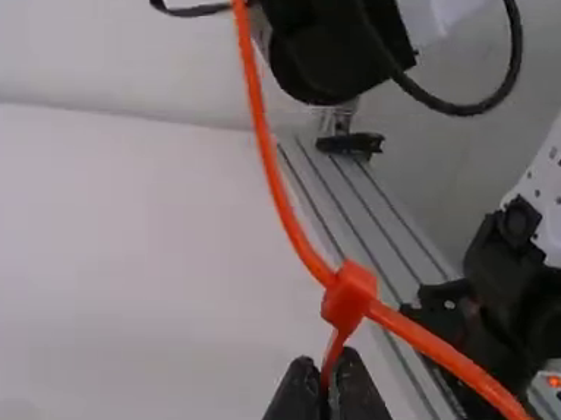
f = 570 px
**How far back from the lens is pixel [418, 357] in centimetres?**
53 cm

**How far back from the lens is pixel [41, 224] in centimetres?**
59 cm

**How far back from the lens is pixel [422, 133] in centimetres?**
100 cm

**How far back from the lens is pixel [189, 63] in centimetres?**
85 cm

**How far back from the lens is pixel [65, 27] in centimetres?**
78 cm

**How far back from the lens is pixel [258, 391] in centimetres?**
48 cm

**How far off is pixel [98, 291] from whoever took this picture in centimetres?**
53 cm

